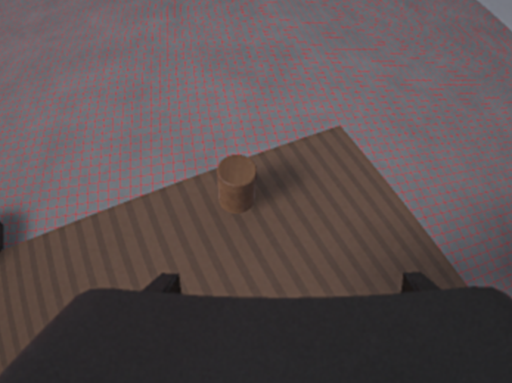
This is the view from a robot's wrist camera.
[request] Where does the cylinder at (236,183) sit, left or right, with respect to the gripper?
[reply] Left.
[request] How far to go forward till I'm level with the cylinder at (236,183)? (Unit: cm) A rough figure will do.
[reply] 11 cm.
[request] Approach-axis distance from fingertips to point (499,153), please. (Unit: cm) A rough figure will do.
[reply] 23 cm.
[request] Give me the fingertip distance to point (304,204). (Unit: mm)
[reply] 150 mm.
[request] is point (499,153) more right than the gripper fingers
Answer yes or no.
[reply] Yes.
